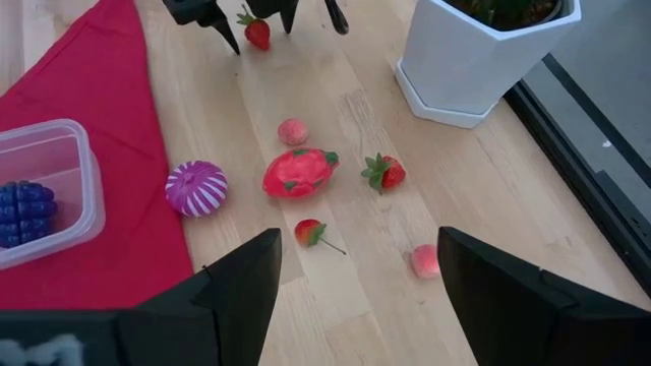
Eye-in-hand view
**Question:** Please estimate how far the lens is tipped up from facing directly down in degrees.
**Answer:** 24 degrees

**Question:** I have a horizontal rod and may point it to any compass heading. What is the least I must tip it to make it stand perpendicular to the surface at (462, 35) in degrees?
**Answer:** 5 degrees

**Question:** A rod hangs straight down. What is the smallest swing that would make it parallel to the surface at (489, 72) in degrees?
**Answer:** 8 degrees

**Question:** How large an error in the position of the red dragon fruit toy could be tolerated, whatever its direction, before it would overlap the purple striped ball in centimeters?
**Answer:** 3.5 cm

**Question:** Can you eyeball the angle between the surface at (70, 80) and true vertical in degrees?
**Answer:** 89 degrees

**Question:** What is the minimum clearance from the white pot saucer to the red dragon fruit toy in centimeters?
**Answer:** 11.8 cm

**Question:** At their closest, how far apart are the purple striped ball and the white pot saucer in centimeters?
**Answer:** 22.0 cm

